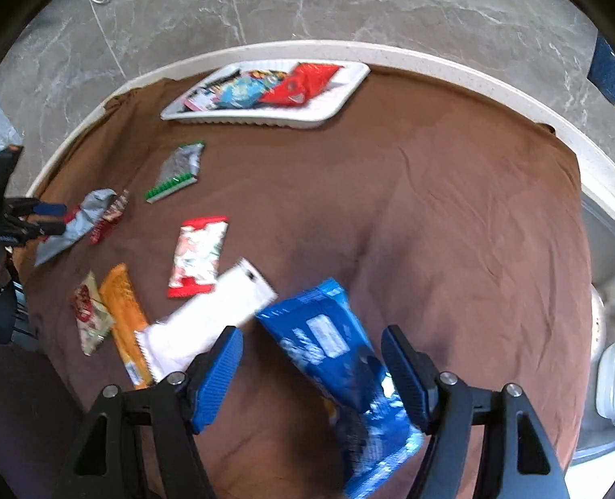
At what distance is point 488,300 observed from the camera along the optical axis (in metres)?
0.149

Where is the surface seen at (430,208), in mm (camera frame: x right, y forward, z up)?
(104, 189, 36)

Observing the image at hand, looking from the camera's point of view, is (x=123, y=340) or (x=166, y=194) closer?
(x=123, y=340)

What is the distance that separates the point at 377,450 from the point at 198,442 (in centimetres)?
12.3

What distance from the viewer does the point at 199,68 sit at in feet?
1.304

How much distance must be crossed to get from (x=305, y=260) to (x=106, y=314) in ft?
0.621

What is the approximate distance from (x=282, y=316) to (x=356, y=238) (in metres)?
0.084

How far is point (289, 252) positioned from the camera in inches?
7.26

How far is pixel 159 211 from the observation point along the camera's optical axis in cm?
22.5

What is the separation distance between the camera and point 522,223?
0.173 meters

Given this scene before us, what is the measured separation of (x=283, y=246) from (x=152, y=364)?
0.453 feet

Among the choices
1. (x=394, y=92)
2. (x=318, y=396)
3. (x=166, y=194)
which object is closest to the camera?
(x=318, y=396)

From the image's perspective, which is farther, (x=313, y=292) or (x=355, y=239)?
(x=355, y=239)

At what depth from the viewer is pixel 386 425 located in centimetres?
9.6

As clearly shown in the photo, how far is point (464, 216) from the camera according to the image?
18.3cm

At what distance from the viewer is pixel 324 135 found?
24.5cm

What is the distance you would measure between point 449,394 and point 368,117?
0.924 ft

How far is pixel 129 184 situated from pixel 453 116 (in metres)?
0.437

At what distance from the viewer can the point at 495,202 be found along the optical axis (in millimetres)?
186

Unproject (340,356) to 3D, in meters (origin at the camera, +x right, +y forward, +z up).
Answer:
(0.017, 0.119, -0.056)

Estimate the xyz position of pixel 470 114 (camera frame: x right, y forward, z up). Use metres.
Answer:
(0.223, 0.249, 0.191)

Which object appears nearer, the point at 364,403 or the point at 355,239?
the point at 364,403

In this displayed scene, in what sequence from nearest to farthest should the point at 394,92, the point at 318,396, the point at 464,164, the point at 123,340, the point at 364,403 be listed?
the point at 364,403 < the point at 318,396 < the point at 123,340 < the point at 464,164 < the point at 394,92
